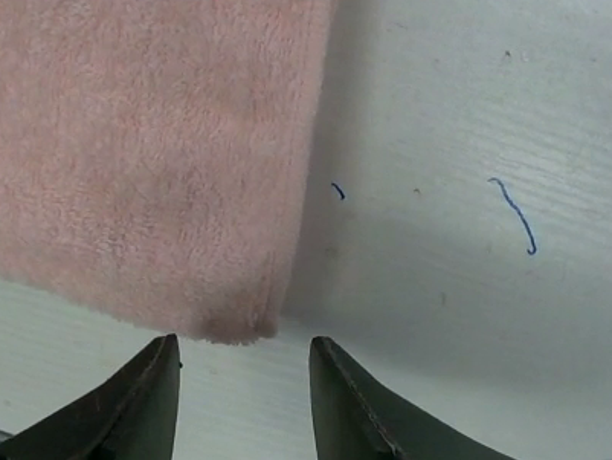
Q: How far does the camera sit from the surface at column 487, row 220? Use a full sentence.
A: The range from the camera to the surface at column 487, row 220 is 15.7 centimetres.
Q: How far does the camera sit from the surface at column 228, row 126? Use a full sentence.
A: The range from the camera to the surface at column 228, row 126 is 14.0 centimetres.
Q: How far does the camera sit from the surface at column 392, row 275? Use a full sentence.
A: The range from the camera to the surface at column 392, row 275 is 16.6 centimetres.
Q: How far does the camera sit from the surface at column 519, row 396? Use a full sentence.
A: The range from the camera to the surface at column 519, row 396 is 17.8 centimetres.
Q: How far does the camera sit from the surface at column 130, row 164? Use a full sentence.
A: The range from the camera to the surface at column 130, row 164 is 14.8 centimetres.
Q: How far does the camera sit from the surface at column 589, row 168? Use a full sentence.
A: The range from the camera to the surface at column 589, row 168 is 14.9 centimetres.
